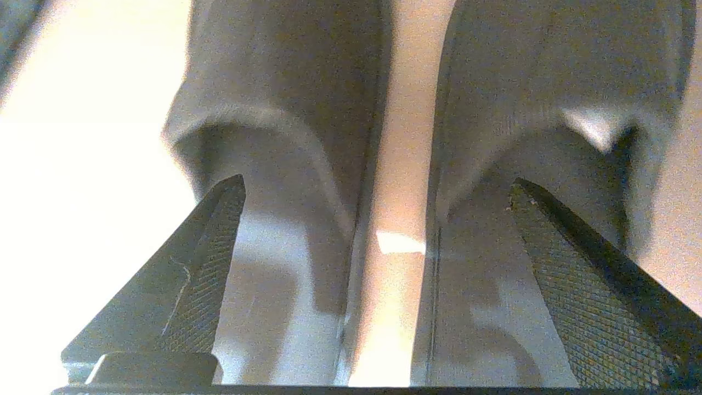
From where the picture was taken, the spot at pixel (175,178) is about 0.186 m away.
